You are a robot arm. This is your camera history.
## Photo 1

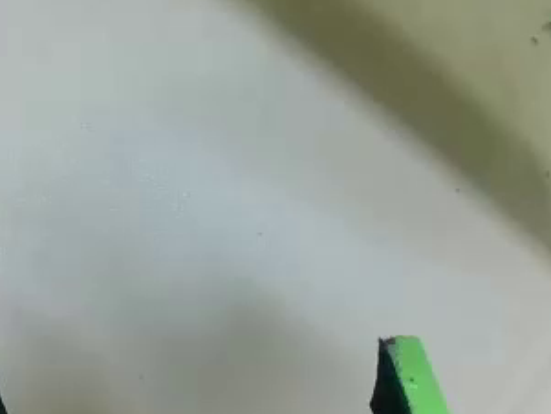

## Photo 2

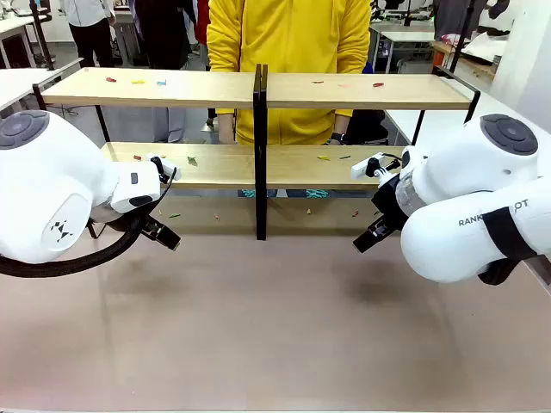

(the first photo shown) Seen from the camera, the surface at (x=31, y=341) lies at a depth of 232 millimeters.
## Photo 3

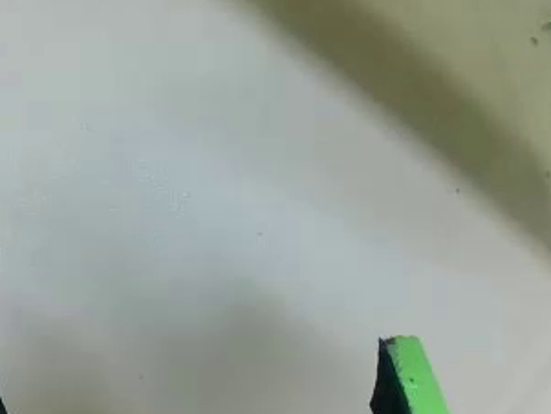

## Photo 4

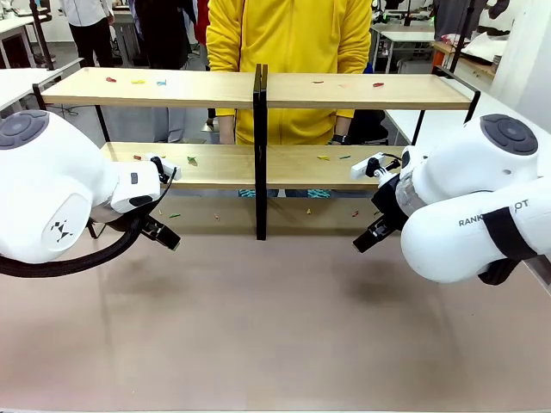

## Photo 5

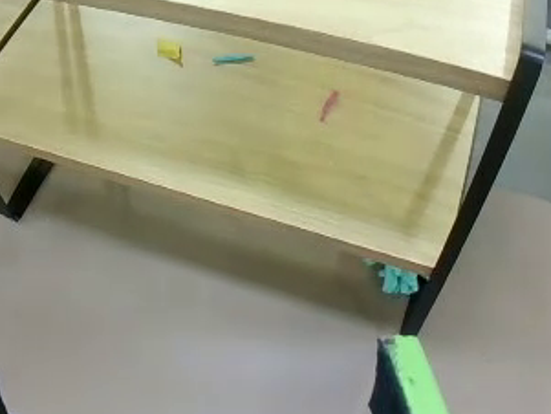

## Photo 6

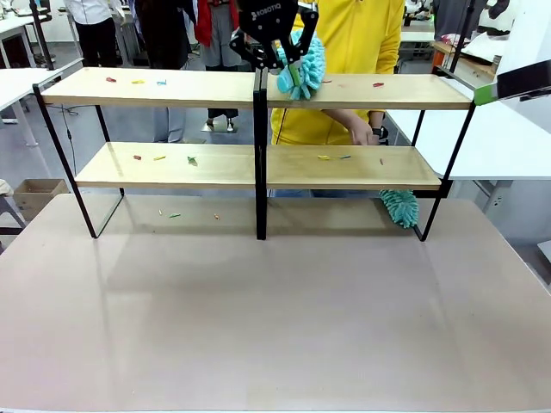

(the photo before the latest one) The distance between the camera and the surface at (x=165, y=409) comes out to 541 millimeters.
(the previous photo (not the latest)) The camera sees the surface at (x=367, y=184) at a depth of 458 millimeters.
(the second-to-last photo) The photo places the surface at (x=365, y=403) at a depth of 541 millimeters.
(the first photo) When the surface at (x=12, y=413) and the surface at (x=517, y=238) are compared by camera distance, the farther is the surface at (x=517, y=238).
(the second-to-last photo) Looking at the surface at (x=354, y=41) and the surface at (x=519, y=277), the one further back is the surface at (x=519, y=277).
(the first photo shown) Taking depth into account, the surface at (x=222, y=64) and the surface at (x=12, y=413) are 158 millimeters apart.
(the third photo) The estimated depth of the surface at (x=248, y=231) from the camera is 256 millimeters.
